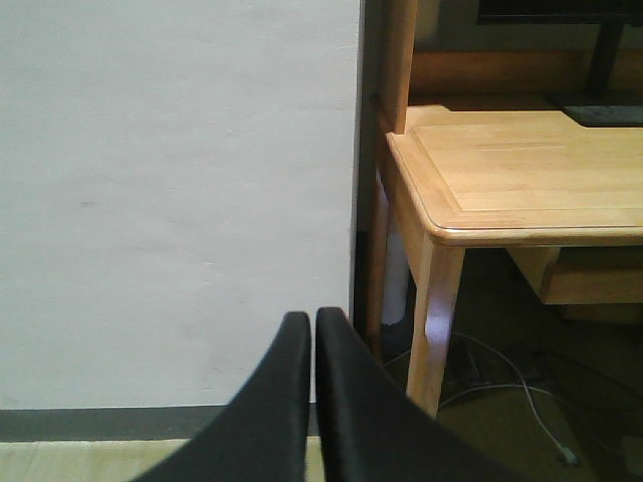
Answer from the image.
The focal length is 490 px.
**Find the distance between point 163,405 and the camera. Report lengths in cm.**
110.0 cm

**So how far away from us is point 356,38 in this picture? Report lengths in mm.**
718 mm

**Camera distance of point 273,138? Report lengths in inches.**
31.3 in

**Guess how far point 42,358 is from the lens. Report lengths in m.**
1.024 m

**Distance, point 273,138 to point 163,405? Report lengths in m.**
0.675 m

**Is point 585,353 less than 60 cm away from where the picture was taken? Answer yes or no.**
No

